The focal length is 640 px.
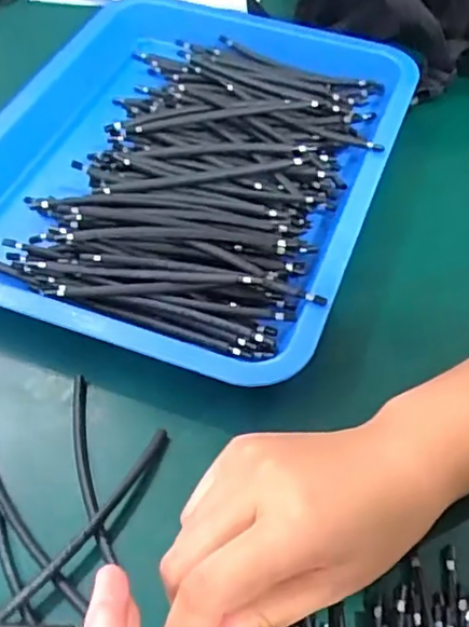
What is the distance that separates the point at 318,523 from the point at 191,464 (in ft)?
0.392

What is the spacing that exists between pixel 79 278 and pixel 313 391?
0.152 metres

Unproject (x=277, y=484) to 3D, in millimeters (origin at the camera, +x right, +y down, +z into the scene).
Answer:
(17, 65, 239)

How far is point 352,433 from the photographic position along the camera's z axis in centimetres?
29.4

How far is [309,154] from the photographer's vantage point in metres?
0.433

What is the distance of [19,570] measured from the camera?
0.988 ft

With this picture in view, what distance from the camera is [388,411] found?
30.6 cm

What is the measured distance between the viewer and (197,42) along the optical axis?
539 mm

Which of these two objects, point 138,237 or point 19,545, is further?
point 138,237

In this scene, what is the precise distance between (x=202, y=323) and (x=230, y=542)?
0.154 metres

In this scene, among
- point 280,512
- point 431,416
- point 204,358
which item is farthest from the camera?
point 204,358

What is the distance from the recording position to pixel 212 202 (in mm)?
404

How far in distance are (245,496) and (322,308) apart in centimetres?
14.3

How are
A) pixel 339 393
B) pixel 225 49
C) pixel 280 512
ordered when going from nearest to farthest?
pixel 280 512, pixel 339 393, pixel 225 49

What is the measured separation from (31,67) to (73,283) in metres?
0.359

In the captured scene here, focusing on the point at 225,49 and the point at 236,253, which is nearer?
the point at 236,253

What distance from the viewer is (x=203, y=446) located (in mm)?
341

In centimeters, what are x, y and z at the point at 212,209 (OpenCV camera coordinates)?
(-1.3, -6.3, 39.7)

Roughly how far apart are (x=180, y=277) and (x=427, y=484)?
179mm

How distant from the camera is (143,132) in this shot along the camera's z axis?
1.486 feet

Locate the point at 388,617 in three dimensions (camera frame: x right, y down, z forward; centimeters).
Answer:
(7.0, 13.9, 28.3)

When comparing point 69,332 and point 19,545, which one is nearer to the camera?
point 19,545

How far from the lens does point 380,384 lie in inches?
15.30
